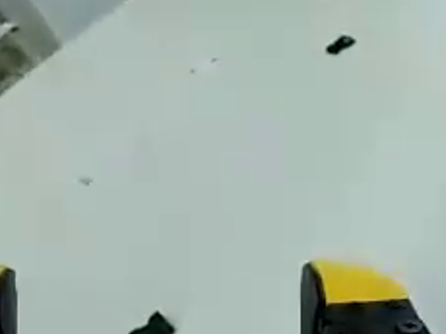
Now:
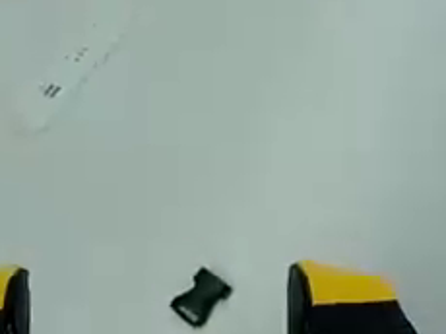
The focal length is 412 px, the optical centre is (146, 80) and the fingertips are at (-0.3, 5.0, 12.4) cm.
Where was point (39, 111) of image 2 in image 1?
[75, 195]
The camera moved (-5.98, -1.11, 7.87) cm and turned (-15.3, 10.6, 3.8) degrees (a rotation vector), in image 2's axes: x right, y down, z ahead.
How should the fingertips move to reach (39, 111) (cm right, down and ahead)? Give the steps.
Match in image 1: (75, 195)
Lens distortion: small
Without the rotation = (75, 195) rotated by (15.3, -10.6, -3.8) degrees = (2, 92)
Parallax in x = 2 − 39 = -37 px
Pixels from centre = 2 − 146 = -144 px
Depth = (focal length × move right − pixels from centre × move ahead) / parallax = (412 × (-5.98) − (-144) × 7.87) / (-37) = (-2463.76 − (-1133.28)) / (-37) = -1330.48 / (-37) = 36.0 cm
Right of the camera ≈ -9.6 cm
Down from the camera ≈ 2.8 cm
Offset = (right, down, depth) − fingertips = (-9.6, 2.8, 36.0) − (-0.3, 5.0, 12.4) = (-9.3, -2.2, 23.6) cm
Would the fingertips close on that exact spot? no
